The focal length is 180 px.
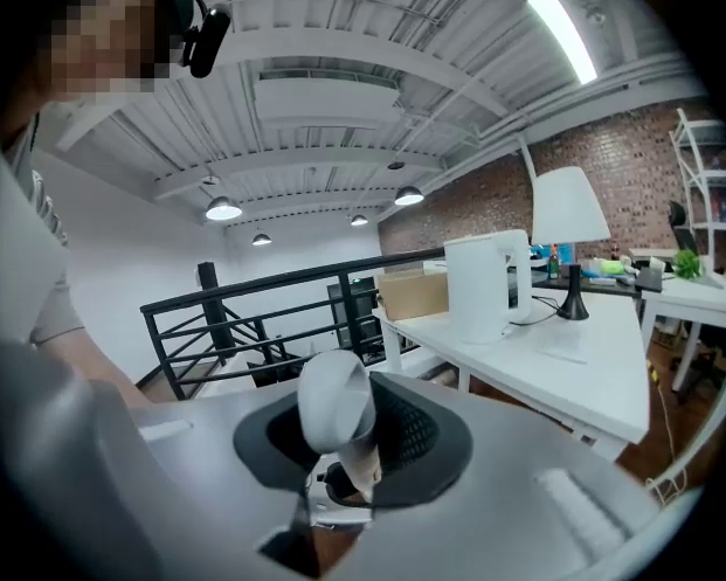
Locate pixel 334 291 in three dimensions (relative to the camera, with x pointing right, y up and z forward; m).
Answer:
(-0.992, -0.043, 6.151)

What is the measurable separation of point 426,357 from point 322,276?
107.8 cm

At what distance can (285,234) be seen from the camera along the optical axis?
5292 millimetres

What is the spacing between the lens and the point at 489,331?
1.082 feet

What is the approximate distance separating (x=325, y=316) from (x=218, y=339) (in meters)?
4.396

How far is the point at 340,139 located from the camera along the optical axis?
2288 millimetres

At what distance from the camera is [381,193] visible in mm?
4693

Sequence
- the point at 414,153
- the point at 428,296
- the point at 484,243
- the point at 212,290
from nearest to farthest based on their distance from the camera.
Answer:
the point at 484,243
the point at 428,296
the point at 212,290
the point at 414,153

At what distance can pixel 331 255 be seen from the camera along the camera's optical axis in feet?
19.212

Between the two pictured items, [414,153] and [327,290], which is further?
[327,290]

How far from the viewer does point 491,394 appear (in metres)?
0.944

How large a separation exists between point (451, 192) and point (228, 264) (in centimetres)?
646.2

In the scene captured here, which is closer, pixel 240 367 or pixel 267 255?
pixel 240 367

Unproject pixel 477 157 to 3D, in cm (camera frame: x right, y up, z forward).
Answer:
(207.7, 237.4, 237.6)

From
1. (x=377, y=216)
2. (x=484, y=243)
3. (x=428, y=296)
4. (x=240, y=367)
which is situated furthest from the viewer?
(x=377, y=216)

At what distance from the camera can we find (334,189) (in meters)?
4.280

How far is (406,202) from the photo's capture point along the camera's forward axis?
2.957 meters

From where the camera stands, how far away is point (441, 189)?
11.616 feet

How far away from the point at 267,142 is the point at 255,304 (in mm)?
4514

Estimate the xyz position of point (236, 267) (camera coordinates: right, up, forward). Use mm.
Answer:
(-3977, 725, 4794)

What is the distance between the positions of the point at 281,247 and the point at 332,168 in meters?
3.116

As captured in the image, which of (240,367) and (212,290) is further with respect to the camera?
(240,367)

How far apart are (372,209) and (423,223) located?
2.556 m
